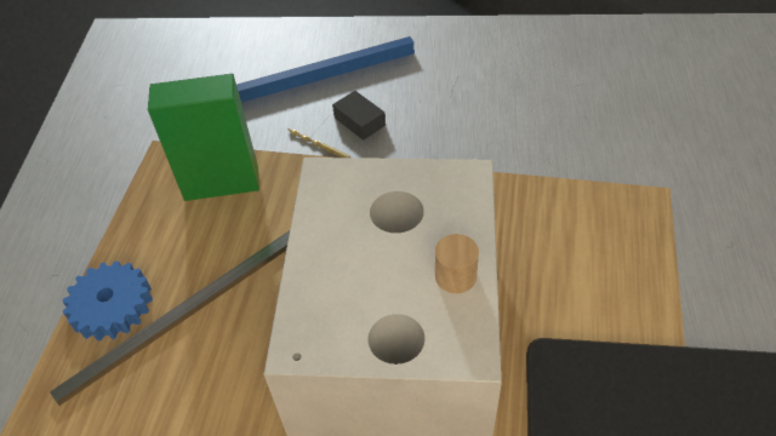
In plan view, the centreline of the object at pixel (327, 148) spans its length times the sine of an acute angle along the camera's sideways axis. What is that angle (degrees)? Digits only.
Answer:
52
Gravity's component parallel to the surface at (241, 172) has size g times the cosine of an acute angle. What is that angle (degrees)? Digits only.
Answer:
0
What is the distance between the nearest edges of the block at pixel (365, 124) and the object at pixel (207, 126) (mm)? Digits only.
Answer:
69
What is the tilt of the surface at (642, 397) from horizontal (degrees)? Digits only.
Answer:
0
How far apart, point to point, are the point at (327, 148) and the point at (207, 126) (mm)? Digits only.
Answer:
97
